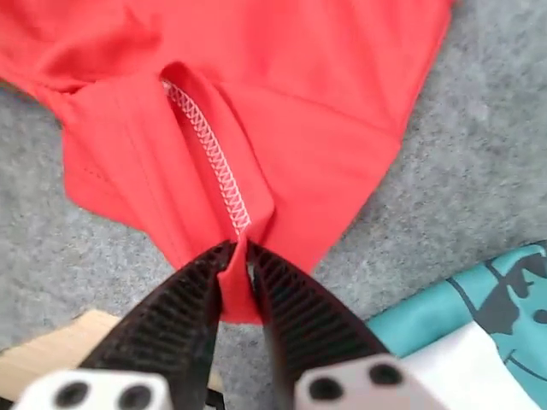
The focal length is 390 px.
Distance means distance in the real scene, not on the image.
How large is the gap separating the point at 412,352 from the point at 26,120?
20.7cm

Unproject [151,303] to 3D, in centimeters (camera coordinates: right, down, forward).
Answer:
(-2.9, 2.6, 9.8)

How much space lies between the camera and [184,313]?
9.7 centimetres

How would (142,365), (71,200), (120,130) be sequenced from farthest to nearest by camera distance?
(71,200), (120,130), (142,365)

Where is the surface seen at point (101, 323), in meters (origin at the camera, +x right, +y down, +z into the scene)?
(-0.084, 0.062, 0.196)

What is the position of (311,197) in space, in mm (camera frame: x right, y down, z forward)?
(18, -1, 166)

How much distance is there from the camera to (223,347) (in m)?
0.20

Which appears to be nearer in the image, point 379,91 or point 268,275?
point 268,275

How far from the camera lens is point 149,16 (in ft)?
0.53

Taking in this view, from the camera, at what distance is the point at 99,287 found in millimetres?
191

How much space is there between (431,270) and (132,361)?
0.17m

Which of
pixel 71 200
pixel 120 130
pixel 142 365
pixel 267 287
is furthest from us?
pixel 71 200

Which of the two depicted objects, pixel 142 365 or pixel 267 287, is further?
pixel 267 287

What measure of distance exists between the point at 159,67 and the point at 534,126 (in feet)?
0.58

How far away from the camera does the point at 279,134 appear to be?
165 millimetres

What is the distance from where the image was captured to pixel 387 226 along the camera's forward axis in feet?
0.64

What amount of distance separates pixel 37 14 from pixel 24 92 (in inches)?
1.28

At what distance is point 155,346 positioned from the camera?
0.09 meters

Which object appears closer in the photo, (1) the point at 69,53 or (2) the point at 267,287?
(2) the point at 267,287

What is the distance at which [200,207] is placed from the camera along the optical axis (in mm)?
149

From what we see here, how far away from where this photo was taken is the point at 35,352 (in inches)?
7.81

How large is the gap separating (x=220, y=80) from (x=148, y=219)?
67 mm

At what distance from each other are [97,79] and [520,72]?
188 mm
